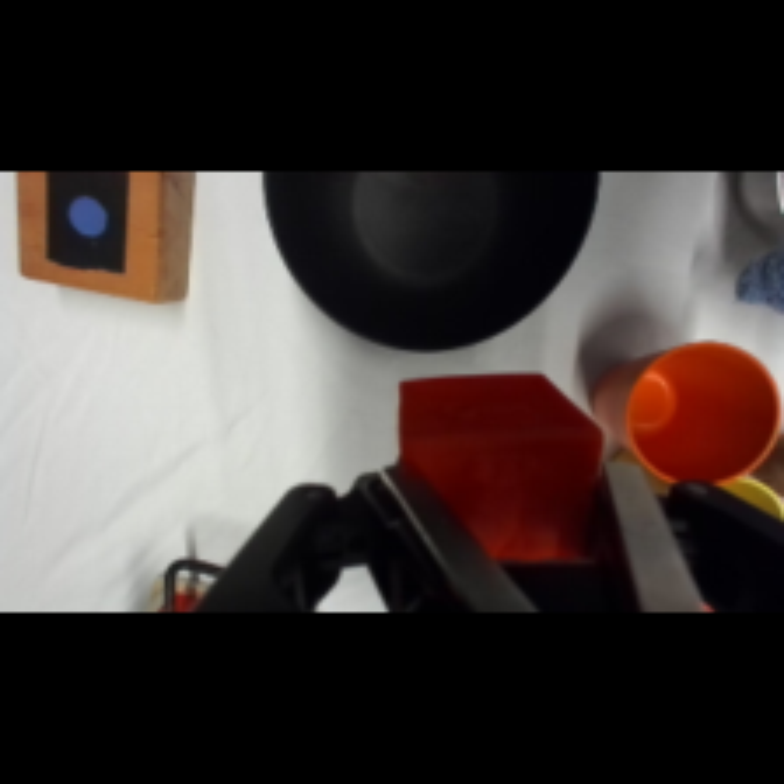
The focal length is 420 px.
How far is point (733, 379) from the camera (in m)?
0.25
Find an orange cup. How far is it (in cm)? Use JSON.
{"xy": [701, 411], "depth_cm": 28.1}
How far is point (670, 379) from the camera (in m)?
0.30
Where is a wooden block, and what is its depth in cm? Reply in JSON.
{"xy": [106, 232], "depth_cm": 25.7}
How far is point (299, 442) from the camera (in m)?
0.33
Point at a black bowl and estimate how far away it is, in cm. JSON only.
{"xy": [400, 260], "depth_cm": 29.1}
